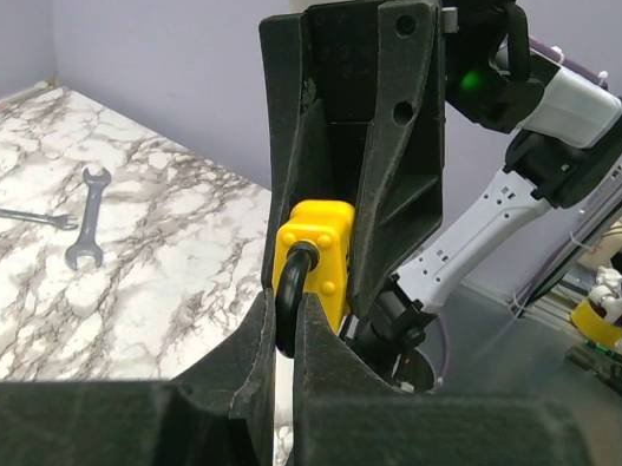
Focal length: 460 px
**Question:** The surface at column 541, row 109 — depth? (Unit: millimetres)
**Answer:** Estimated at 384 mm.

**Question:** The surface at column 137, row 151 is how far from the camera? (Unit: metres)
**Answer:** It's 0.864 m away.

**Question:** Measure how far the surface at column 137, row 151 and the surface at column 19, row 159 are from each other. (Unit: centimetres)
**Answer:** Approximately 19.3 cm.

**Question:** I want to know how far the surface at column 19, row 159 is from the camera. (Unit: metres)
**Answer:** Roughly 0.746 m from the viewpoint.

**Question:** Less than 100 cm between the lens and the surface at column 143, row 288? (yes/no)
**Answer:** yes

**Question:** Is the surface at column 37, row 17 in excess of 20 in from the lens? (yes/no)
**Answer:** yes

